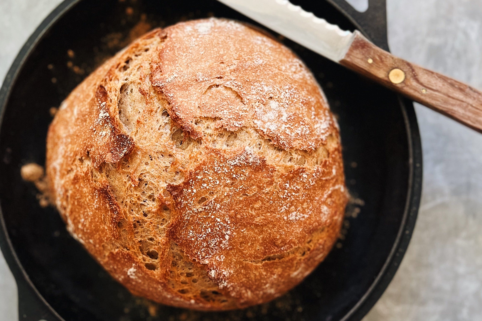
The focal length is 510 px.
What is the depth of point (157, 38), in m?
0.338
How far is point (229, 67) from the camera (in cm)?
31.6
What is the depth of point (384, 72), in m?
0.338
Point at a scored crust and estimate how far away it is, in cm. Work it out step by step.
Pixel: (200, 167)
Edges: (62, 102), (337, 233)
Size in pixels = √((337 - 62)² + (233 - 102)²) = 305 px
Physical size ≈ 19.0 cm
Depth = focal length · physical size / size in pixels = 510 · 19.0 / 305 = 31.8 cm
